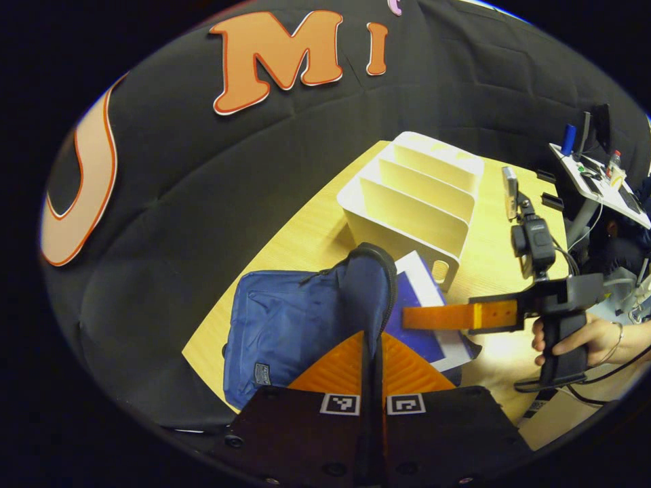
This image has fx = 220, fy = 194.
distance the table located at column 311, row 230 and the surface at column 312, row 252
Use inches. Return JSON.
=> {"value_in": 3.3}
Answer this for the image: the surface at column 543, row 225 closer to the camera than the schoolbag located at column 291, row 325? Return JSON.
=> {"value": true}
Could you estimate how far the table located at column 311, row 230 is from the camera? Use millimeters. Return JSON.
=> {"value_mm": 606}
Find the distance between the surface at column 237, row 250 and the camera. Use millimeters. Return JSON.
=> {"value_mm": 521}
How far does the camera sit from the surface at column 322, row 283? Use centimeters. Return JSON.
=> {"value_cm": 38.4}
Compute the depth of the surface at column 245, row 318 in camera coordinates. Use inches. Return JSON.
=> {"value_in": 14.1}
